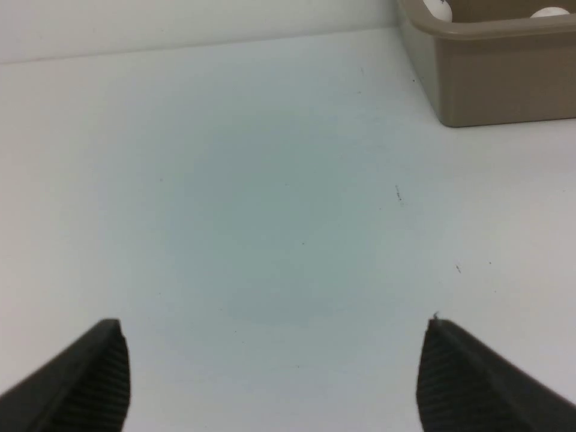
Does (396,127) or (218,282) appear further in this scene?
(396,127)

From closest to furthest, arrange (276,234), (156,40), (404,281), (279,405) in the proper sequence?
(279,405), (404,281), (276,234), (156,40)

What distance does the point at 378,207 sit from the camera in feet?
1.170

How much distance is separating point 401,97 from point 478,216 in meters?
0.151

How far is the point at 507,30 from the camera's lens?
0.331 metres

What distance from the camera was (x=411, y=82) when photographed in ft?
1.549

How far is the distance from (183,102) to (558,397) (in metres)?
0.430

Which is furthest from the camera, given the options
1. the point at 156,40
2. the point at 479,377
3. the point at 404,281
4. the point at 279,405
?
the point at 156,40

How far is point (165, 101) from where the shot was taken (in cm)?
47.9

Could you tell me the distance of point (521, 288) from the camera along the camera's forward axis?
0.986 ft

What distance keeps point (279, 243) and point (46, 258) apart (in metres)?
0.149

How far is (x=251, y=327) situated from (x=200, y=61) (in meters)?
0.329

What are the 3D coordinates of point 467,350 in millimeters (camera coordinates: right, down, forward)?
(33, 25, 101)

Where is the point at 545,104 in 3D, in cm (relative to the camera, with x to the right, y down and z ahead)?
(18.2, -7.9, 39.6)

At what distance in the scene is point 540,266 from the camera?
1.022ft

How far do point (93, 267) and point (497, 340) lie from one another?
23.3cm

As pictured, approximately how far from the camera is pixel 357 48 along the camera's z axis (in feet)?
1.731

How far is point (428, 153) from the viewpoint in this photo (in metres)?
0.396

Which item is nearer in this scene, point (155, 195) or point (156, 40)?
point (155, 195)

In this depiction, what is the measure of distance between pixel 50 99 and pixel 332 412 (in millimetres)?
395

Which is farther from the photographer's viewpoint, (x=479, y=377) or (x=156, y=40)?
(x=156, y=40)

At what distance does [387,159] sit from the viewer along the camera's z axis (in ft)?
1.294

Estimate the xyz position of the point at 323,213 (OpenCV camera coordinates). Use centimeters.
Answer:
(2.3, -0.1, 35.5)
